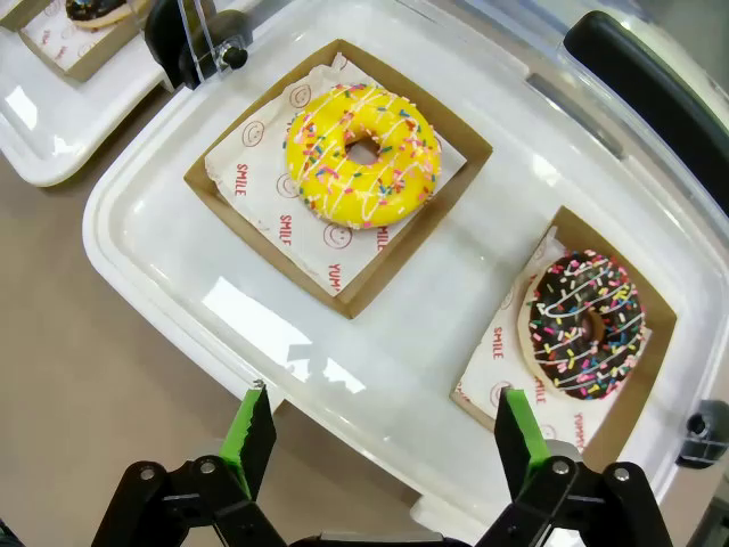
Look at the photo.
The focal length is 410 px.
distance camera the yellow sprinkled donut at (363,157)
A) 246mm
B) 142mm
A)
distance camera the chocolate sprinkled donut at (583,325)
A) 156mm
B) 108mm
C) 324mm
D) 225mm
D)
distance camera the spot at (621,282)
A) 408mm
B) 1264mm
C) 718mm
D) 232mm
D)
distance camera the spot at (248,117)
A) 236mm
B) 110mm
A)
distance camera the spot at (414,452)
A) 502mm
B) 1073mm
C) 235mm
C)
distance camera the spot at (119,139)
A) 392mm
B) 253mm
B)
